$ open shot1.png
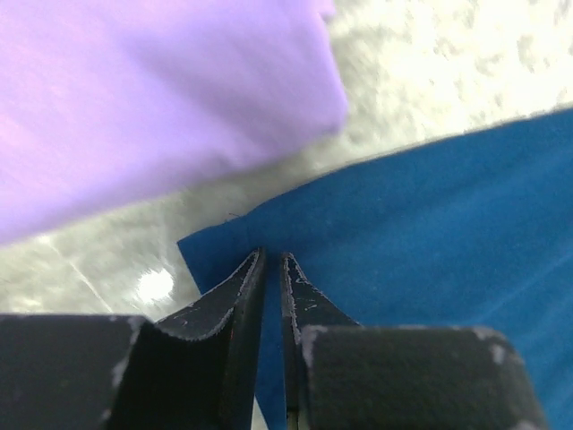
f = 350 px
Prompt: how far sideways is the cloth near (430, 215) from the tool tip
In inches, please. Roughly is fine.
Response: 3 in right.

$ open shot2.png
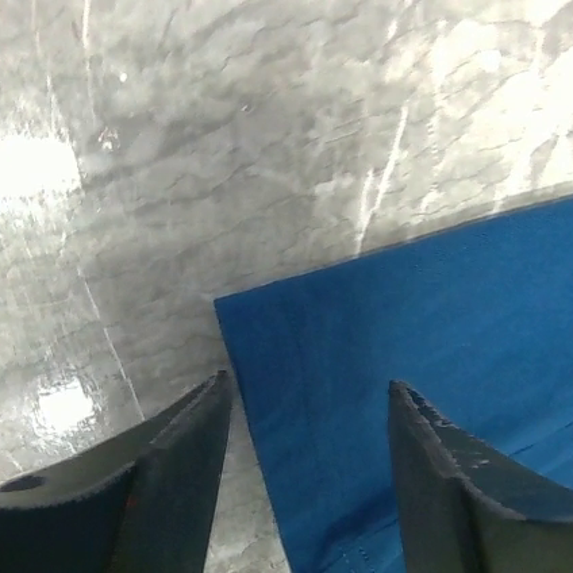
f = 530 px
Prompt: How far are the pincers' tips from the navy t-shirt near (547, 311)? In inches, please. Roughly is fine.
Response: 4 in.

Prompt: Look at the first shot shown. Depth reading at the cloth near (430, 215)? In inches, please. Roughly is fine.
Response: 7 in.

